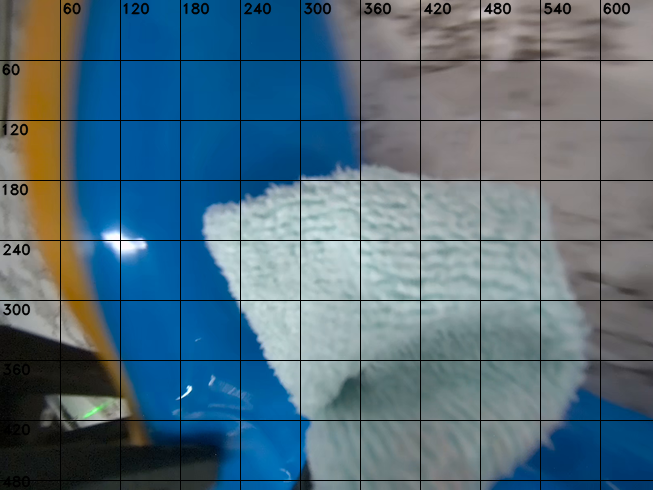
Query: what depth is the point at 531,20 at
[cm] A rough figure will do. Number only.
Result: 8
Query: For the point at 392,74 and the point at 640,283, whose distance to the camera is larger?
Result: point at 392,74
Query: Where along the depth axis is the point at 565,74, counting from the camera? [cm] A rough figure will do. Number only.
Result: 8
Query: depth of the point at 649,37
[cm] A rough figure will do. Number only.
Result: 7
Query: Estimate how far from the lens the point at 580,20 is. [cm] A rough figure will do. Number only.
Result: 7
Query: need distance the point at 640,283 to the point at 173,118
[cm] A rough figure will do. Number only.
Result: 13
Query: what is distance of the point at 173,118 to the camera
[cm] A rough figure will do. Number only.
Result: 6
